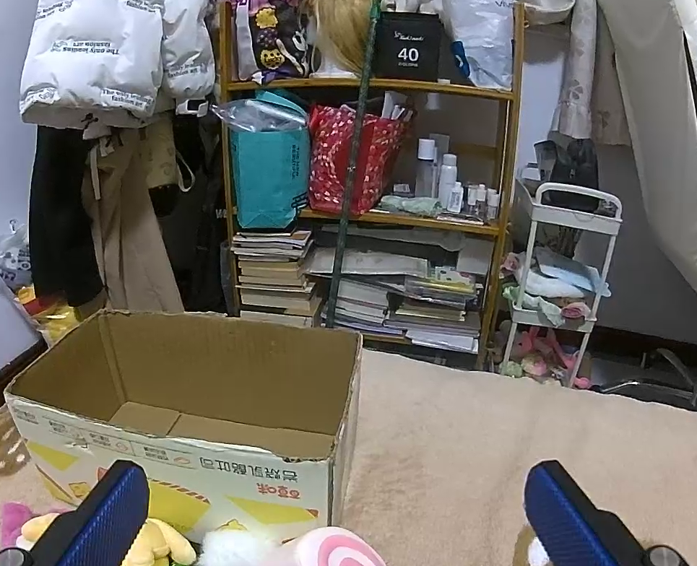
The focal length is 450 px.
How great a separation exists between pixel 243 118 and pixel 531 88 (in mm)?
769

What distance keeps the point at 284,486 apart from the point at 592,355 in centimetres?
133.0

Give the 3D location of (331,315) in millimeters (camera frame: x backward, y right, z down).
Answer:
(-1032, -40, 74)

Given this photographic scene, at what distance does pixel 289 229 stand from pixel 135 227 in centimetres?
39.7

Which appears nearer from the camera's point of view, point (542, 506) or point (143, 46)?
point (542, 506)

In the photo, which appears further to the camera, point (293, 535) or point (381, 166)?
point (381, 166)

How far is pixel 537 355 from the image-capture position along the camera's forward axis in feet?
3.615

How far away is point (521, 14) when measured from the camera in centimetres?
80.2

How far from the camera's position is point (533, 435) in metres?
0.395

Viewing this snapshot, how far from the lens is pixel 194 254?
118.8cm

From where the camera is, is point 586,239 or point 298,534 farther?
point 586,239

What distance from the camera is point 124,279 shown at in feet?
3.558

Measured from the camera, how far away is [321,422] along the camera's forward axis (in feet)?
1.245

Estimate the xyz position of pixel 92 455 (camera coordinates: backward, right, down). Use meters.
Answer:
(-0.245, -0.171, 0.111)

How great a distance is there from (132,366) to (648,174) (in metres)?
1.051

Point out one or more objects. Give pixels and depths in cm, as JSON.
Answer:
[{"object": "yellow plush", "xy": [145, 550], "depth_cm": 21.0}]

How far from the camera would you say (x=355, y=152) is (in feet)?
3.089

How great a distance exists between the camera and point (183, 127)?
1.106 m
